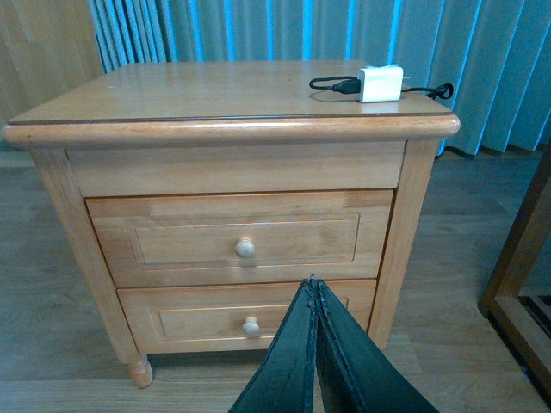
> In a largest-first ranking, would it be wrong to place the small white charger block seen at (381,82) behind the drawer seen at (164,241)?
no
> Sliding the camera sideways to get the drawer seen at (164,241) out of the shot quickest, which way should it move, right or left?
right
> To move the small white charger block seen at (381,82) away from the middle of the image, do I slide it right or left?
right
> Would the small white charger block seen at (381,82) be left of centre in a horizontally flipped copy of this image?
yes
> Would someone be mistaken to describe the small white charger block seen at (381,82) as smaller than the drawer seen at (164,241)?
no
